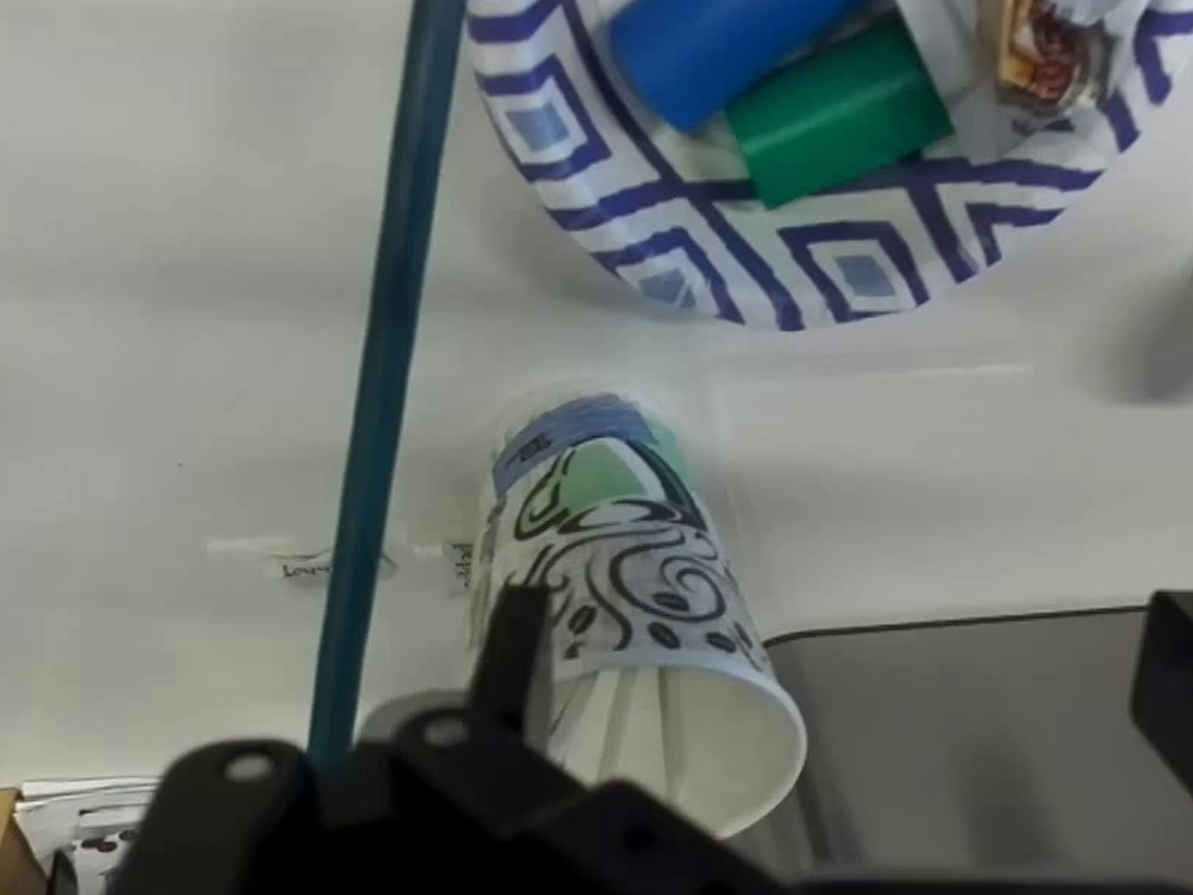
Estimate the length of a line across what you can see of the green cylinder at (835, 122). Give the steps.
True size: about 3.0 cm
Edges: (802, 57), (864, 177)
Size in the image = sqrt((864 - 802)^2 + (177 - 57)^2) = 135 px
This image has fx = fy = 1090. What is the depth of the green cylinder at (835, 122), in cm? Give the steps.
Depth = focal length * true size / size in the image = 1090 * 3.0 / 135 = 24.2 cm
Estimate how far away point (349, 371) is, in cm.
30.3
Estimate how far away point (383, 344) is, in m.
0.187
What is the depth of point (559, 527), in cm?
26.4
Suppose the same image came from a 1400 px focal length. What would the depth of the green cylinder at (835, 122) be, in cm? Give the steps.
Depth = focal length * true size / size in the image = 1400 * 3.0 / 135 = 31.1 cm
